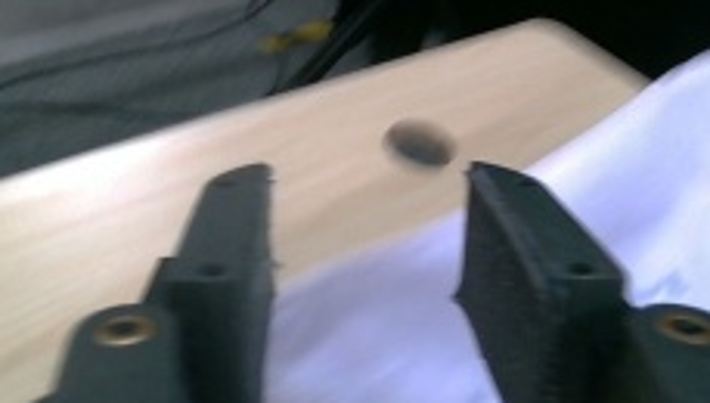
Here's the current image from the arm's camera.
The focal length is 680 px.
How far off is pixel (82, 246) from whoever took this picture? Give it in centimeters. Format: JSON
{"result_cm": 34.5}

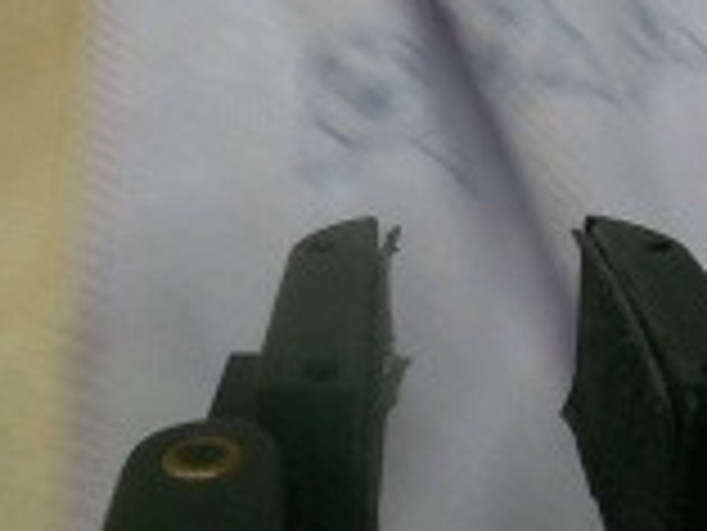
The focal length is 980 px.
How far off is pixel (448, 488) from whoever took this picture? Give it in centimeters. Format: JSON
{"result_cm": 12.1}

